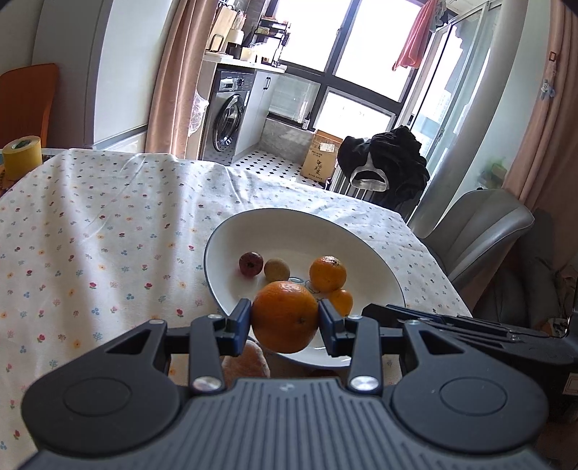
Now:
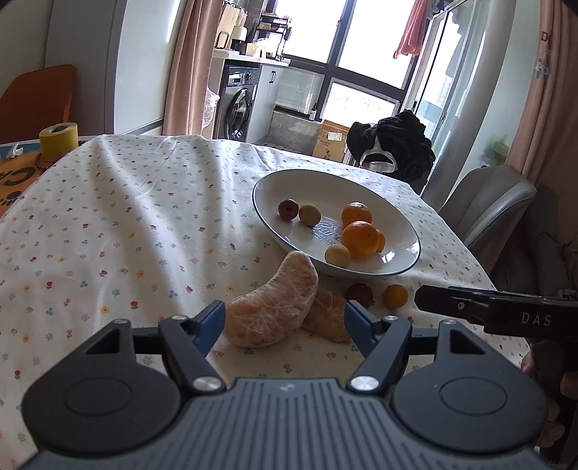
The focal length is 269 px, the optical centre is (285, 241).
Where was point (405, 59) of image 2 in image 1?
[404, 71]
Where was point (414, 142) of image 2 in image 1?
[408, 160]
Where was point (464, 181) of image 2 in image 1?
[459, 203]
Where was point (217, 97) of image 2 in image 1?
[206, 102]
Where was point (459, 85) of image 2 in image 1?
[459, 102]
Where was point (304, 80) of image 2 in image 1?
[300, 88]
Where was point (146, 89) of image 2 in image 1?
[130, 92]
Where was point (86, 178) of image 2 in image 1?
[40, 208]
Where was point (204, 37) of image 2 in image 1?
[195, 39]
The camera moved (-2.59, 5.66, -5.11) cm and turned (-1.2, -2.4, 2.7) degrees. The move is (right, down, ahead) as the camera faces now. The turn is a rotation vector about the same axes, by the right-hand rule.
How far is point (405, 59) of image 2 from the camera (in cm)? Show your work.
Match in image 1: (404, 71)
Lens distortion: too large to triangulate
Depth by eye ~ 206.7 cm
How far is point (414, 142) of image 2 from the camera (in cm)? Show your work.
Match in image 1: (408, 160)
Lens distortion: too large to triangulate
Depth by eye ~ 112.1 cm
